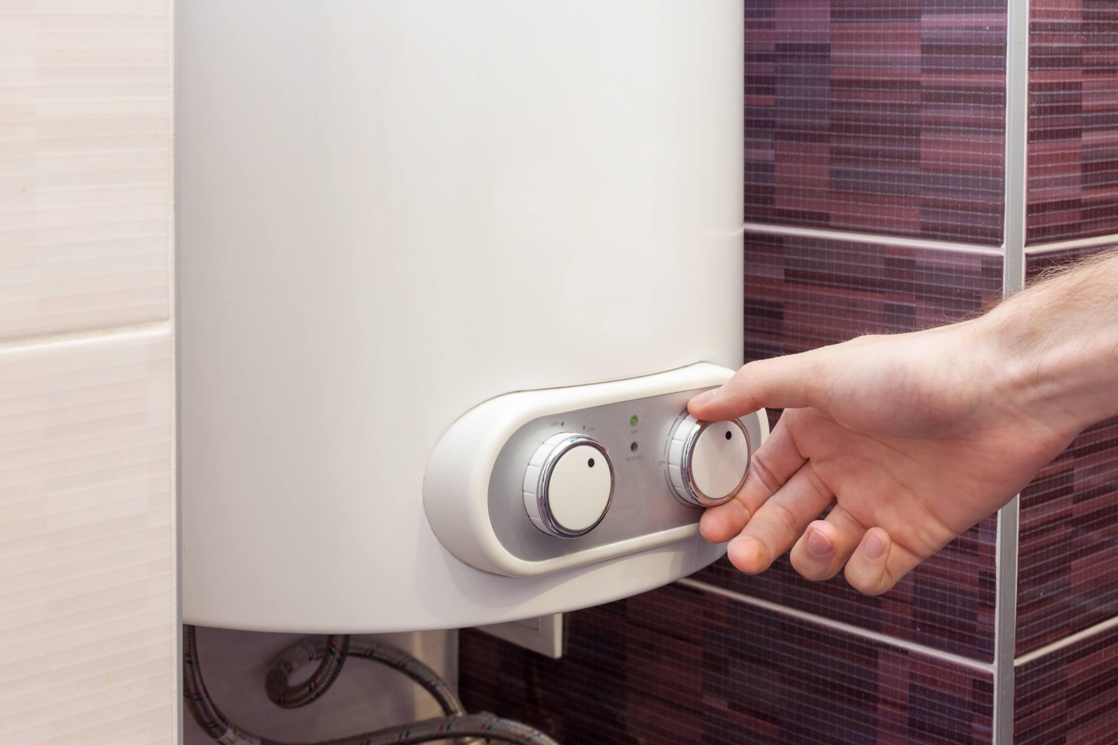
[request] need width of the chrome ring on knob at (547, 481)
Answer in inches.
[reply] roughly 2.1 inches
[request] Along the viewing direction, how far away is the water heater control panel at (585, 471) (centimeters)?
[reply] The depth is 87.5 centimeters.
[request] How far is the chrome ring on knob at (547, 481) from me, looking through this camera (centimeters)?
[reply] Somewhere near 86.1 centimeters.
